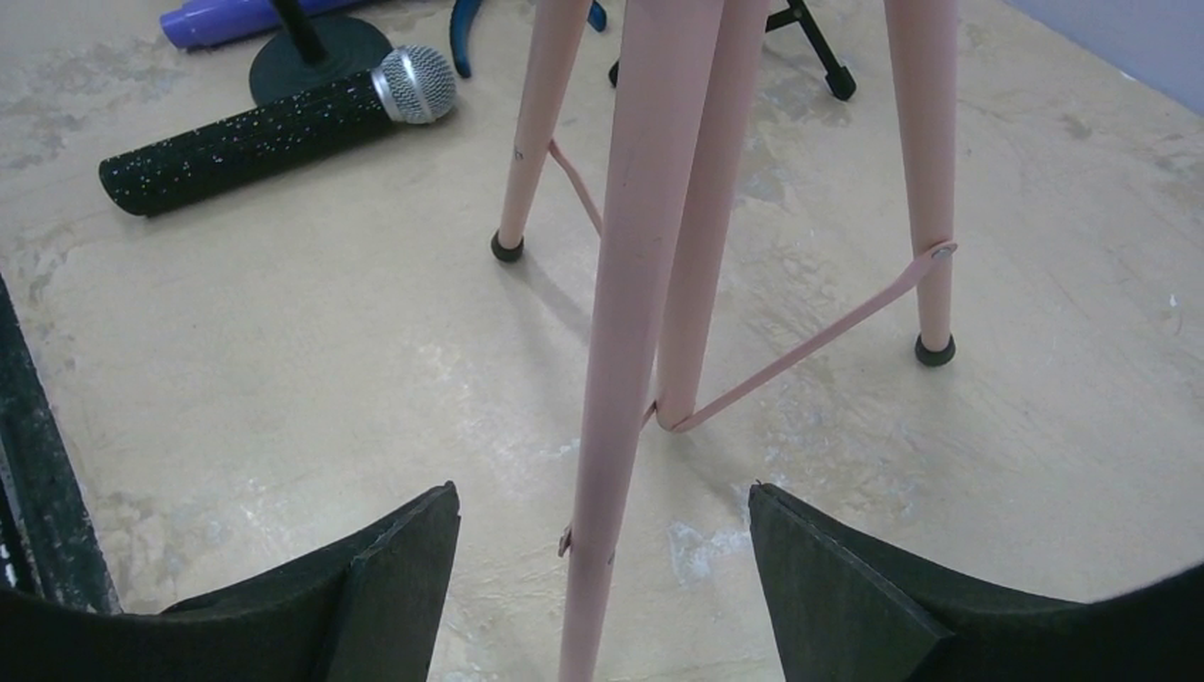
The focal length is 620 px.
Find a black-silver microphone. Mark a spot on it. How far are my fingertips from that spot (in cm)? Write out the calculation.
Where the fingertips would meet: pixel (603, 500), depth ~ 14.6 cm
Black-silver microphone: pixel (320, 121), depth ~ 40.6 cm
Ahead = object depth - fingertip depth = 40.6 - 14.6 = 26.0 cm
Right of the fingertips ~ -19.2 cm
Down from the fingertips ~ -18.7 cm
Total distance = sqrt(ahead**2 + right**2 + down**2) = sqrt(26.0**2 + (-19.2)**2 + (-18.7)**2) = 37.3 cm
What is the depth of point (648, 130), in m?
0.092
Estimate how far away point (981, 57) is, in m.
0.445
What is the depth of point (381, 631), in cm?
9.4
